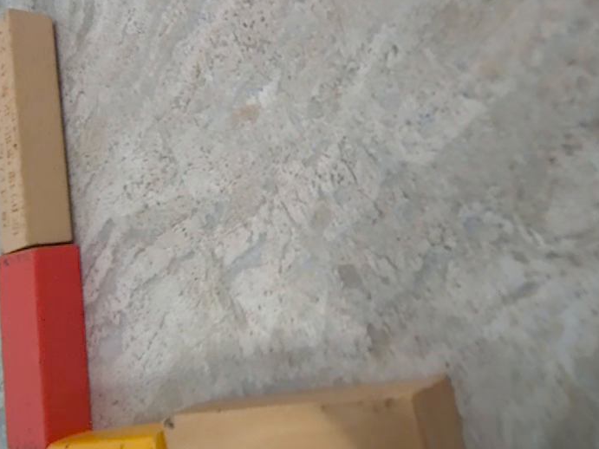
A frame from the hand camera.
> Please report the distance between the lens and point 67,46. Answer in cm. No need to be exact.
approx. 21 cm
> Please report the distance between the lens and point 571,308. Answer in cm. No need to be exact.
approx. 9 cm
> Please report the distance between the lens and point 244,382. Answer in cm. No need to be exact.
approx. 15 cm
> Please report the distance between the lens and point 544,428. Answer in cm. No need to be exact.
approx. 10 cm
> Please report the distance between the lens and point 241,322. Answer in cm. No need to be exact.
approx. 15 cm
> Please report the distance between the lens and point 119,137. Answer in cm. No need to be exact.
approx. 19 cm
